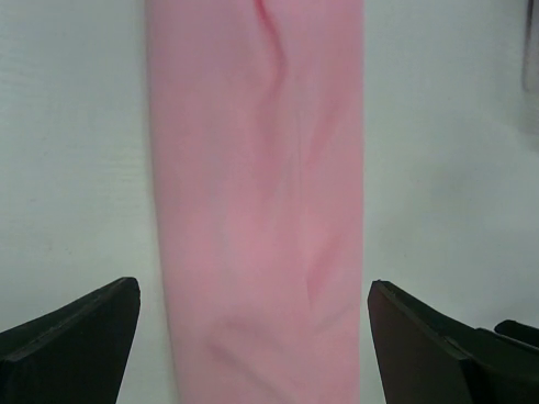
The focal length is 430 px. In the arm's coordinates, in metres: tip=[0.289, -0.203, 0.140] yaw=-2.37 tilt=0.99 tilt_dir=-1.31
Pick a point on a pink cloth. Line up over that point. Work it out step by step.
Pink cloth: at (256, 57)
Where the gripper would land: (133, 257)
Gap right in the picture ≈ 0.080 m
Gap up in the picture ≈ 0.126 m
Picture right, in the arm's axes = (cos(yaw), sin(yaw)) = (cos(-2.37), sin(-2.37)) = (-0.717, -0.697)
Picture up, in the arm's axes = (-sin(yaw), cos(yaw)) = (0.697, -0.717)
Move = gap right · picture right + gap up · picture up = 0.080 · (-0.717, -0.697) + 0.126 · (0.697, -0.717) = (0.030, -0.146) m
Target = tip + move = (0.289, -0.203) + (0.030, -0.146) = (0.319, -0.349) m
Length of the move = √(0.030² + (-0.146)²) = 0.149 m
Already lined up (within 0.02 m)? 0.149 ≥ 0.02, so no
